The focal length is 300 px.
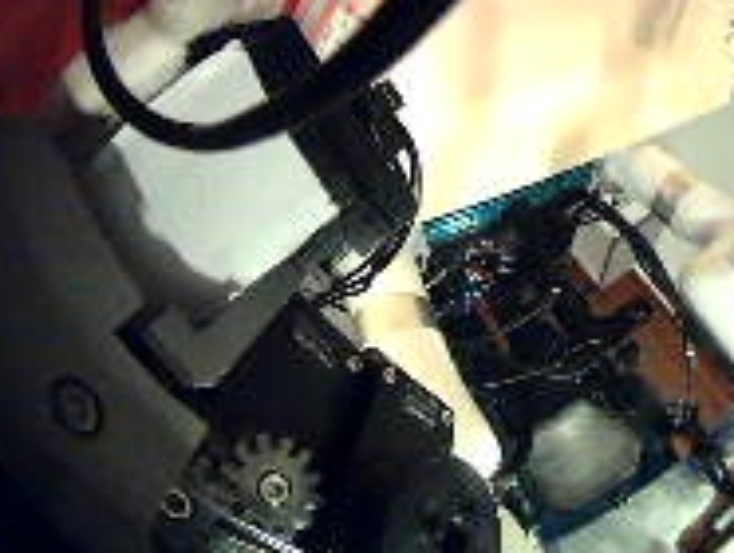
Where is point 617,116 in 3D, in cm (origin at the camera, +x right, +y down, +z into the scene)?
(33.4, -18.9, 26.6)

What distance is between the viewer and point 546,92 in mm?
233

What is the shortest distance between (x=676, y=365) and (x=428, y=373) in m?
1.69

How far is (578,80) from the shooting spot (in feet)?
0.73

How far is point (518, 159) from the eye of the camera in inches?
11.97

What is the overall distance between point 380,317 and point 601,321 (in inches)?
10.09

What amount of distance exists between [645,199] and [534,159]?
0.23 metres

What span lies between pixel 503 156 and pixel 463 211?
13.4cm

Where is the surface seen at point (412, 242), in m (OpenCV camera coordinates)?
(0.065, -0.047, 0.437)

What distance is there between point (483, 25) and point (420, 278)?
11.28 inches

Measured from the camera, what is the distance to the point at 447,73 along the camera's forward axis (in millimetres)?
212

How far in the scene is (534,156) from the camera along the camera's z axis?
11.91 inches

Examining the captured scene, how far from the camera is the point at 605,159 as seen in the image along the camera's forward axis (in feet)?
1.22

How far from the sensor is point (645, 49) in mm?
183

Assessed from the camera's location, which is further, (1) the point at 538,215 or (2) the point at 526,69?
(1) the point at 538,215

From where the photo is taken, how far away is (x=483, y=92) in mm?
230

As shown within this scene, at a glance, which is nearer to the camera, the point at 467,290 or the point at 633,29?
the point at 633,29

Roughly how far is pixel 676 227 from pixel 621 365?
230mm

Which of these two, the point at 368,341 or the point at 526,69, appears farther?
the point at 368,341

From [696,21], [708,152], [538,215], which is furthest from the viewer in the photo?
[708,152]

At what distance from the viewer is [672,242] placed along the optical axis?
3.218ft

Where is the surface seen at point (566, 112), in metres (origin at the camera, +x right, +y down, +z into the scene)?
(0.228, -0.175, 0.255)

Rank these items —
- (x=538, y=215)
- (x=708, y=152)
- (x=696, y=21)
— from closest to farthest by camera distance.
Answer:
(x=696, y=21)
(x=538, y=215)
(x=708, y=152)
